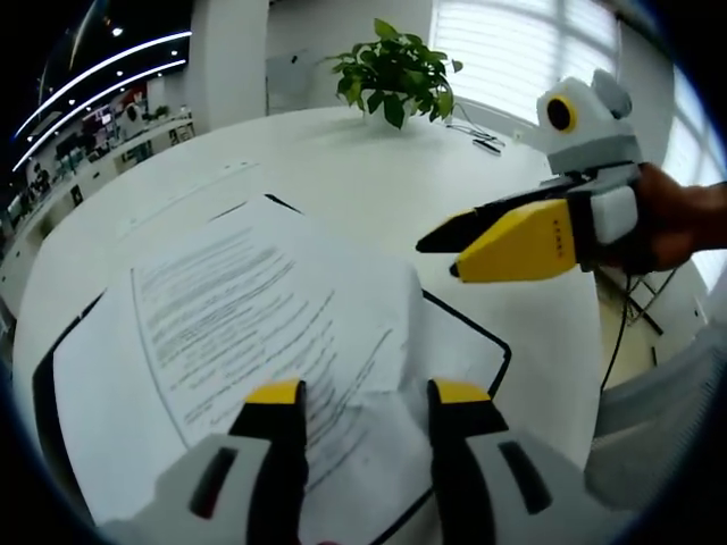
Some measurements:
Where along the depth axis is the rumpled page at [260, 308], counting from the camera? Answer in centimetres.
Maybe 15.5 centimetres.
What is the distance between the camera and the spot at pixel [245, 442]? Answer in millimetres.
52 millimetres from the camera.
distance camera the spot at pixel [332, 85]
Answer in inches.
The camera is 80.9 inches from the spot at pixel [332, 85].
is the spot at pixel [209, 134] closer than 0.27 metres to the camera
no
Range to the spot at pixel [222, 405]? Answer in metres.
The spot at pixel [222, 405] sits about 0.103 metres away.
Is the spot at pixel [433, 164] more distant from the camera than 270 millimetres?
yes
